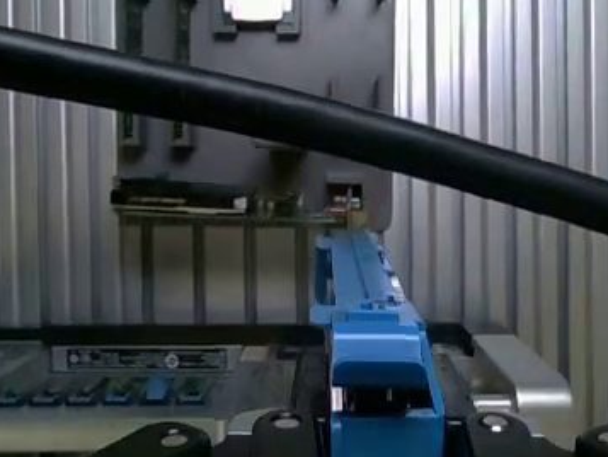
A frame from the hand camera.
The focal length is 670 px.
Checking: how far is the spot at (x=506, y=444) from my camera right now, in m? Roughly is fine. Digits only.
0.11
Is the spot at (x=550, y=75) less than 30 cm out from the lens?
no
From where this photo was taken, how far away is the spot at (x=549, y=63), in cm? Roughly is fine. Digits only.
50
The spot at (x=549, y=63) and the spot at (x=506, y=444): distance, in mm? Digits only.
451
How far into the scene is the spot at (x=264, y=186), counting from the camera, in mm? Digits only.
499
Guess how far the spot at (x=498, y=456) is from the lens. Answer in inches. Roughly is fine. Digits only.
4
